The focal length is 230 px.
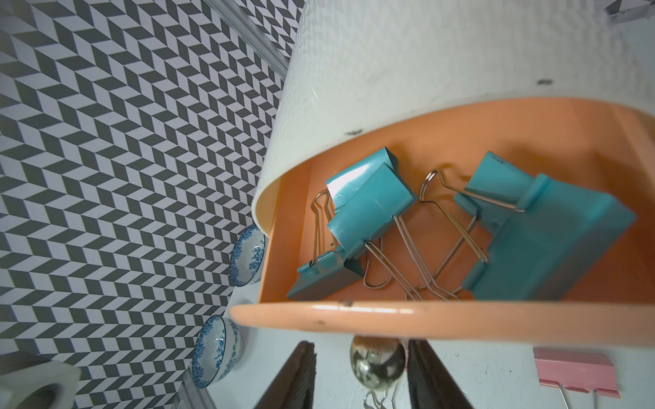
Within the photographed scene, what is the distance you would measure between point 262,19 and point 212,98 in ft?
0.640

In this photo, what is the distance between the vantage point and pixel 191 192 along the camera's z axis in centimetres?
55.4

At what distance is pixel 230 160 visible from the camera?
0.601 meters

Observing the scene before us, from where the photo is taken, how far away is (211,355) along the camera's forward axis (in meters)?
0.483

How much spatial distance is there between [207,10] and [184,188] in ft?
1.167

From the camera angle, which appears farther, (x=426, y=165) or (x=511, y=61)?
(x=426, y=165)

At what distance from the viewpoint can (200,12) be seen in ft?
1.685

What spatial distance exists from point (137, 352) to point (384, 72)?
716mm

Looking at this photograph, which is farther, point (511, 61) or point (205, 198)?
point (205, 198)

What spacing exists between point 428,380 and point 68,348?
2.212 ft

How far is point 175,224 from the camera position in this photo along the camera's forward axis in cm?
54.1

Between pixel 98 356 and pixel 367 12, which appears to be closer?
pixel 367 12

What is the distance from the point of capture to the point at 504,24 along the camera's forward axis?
0.066 metres

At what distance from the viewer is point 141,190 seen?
49.4 centimetres

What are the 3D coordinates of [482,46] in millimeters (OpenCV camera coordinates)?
(44, -42, 65)

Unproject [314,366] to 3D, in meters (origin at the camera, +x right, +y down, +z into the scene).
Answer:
(-0.005, 0.060, 0.091)

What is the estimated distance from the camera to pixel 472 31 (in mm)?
67

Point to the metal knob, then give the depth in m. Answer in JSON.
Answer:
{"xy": [377, 361], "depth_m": 0.075}
